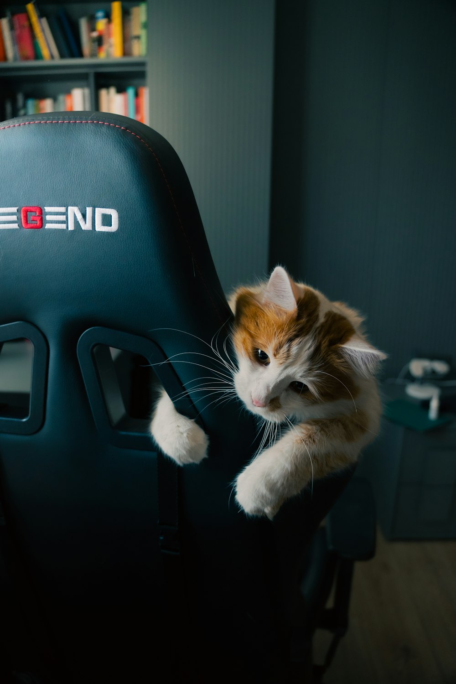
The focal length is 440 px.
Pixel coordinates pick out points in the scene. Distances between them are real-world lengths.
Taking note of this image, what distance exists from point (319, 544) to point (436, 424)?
1088mm

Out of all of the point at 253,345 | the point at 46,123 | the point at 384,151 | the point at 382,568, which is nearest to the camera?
the point at 46,123

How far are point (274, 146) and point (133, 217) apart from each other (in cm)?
200

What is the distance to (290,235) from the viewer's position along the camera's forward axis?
93.1 inches

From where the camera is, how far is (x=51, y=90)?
2393mm

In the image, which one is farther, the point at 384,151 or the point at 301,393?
the point at 384,151

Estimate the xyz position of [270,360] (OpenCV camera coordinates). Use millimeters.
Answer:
(77, 34, 806)

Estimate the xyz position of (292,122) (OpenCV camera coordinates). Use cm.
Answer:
(33, -110, 223)

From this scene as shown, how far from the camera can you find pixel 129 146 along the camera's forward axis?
471 mm

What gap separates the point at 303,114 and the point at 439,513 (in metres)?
2.00

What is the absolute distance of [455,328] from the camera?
7.81ft

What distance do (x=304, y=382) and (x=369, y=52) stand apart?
2036 millimetres

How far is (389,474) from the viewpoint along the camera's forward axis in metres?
2.02

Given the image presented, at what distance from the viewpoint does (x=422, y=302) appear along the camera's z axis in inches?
93.2

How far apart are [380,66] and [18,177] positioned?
2204 millimetres

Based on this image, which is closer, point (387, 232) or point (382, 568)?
point (382, 568)

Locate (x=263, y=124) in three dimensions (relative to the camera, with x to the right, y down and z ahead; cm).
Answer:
(17, -100, 205)

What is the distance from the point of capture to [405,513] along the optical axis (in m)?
2.00

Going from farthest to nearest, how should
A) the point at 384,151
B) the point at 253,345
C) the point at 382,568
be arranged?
the point at 384,151 > the point at 382,568 > the point at 253,345

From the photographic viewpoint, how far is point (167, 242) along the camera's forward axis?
0.49 metres

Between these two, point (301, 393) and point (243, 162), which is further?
point (243, 162)

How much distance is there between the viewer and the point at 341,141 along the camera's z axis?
2.22 meters

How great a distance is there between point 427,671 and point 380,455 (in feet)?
2.85
